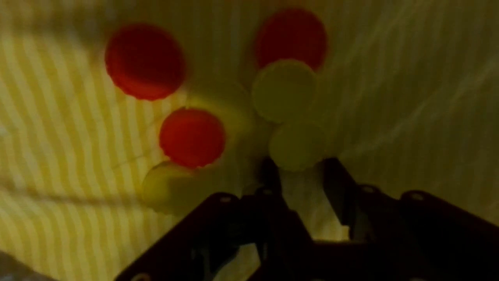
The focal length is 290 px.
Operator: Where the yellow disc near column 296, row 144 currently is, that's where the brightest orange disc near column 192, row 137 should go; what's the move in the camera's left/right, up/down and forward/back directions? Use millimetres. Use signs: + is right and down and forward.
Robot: [50, 4, 9]
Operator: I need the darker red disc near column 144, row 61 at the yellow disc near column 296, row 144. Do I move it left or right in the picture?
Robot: right
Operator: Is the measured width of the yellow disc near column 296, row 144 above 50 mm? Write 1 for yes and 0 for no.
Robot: 0
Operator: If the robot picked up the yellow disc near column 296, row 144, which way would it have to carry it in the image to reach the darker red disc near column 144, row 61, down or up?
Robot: up
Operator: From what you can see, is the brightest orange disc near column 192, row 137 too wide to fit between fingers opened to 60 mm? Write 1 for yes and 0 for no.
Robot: 0
